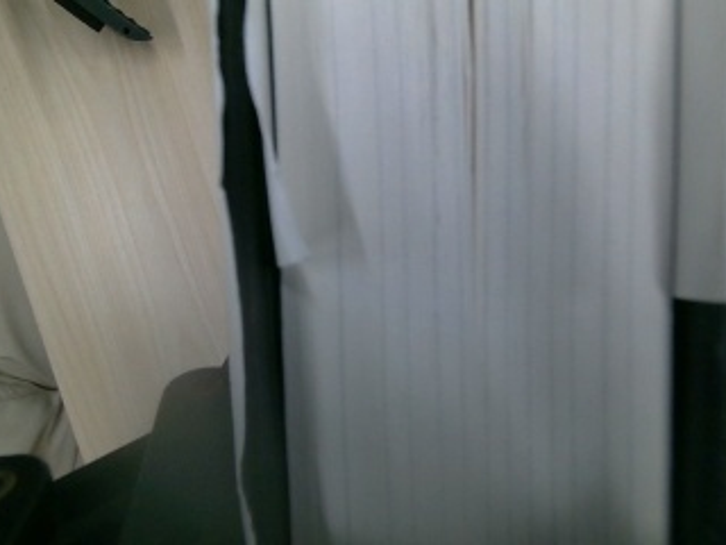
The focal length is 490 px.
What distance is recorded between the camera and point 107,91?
255 mm

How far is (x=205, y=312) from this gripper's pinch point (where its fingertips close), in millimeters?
171

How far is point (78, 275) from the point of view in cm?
25.8

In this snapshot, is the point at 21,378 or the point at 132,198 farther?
the point at 21,378

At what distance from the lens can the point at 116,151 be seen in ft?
0.837

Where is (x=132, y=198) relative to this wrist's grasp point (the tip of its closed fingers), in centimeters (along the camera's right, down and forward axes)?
(-13.0, -4.4, 14.3)

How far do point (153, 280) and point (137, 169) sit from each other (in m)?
0.057

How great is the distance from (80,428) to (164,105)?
0.172 m

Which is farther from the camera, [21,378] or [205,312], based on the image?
[21,378]

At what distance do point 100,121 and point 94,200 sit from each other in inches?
1.60

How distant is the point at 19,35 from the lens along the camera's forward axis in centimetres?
25.7

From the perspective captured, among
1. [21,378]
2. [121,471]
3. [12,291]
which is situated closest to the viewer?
[121,471]

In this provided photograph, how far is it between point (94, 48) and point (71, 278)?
118mm

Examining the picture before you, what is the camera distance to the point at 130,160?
255 millimetres

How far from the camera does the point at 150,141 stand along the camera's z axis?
0.254 metres

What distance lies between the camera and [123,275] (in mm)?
257

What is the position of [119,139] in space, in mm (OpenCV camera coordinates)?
(-124, -68, 255)

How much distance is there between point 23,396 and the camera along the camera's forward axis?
356 mm

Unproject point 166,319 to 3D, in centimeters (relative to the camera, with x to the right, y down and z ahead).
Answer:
(-10.0, 2.4, 25.6)

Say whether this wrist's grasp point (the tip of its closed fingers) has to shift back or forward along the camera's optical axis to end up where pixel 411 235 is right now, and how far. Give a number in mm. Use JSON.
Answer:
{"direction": "back", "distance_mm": 49}

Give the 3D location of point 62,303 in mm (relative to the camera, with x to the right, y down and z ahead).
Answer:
(-155, 16, 259)

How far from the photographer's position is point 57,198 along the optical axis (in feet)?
0.846

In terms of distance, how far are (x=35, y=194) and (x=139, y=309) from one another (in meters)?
0.081

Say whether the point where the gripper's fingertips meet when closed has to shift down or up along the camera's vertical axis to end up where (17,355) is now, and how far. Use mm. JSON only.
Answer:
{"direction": "down", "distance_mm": 52}

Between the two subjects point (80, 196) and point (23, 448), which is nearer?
point (80, 196)

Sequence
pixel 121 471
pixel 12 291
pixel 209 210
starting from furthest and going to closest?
pixel 12 291 > pixel 209 210 > pixel 121 471
